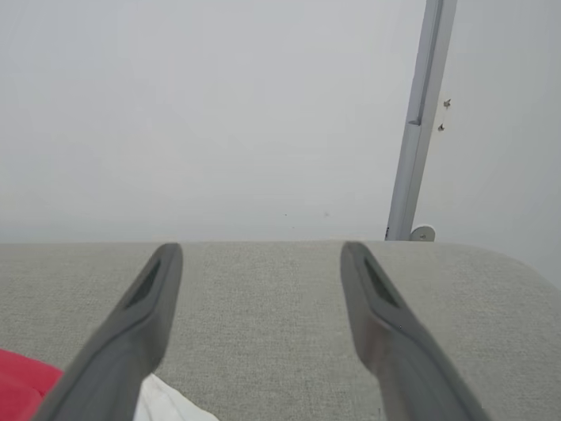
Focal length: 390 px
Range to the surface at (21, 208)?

about 58.2 cm

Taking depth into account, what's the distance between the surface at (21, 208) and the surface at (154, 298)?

about 62.0 cm

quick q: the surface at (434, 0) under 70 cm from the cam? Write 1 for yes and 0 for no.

1

